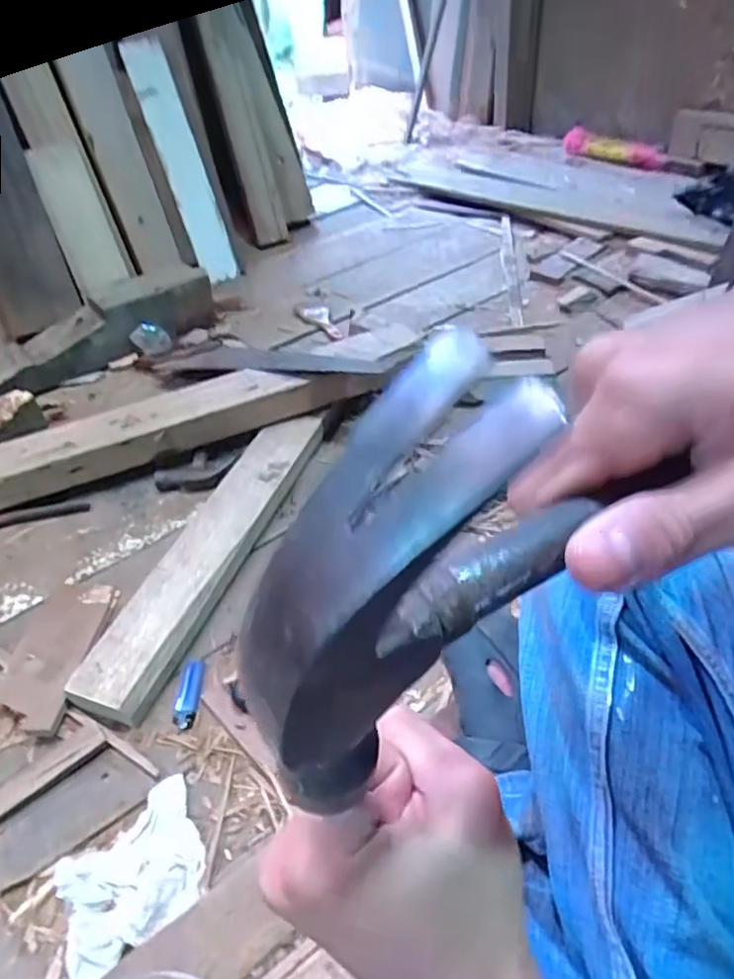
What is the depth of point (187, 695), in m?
0.670
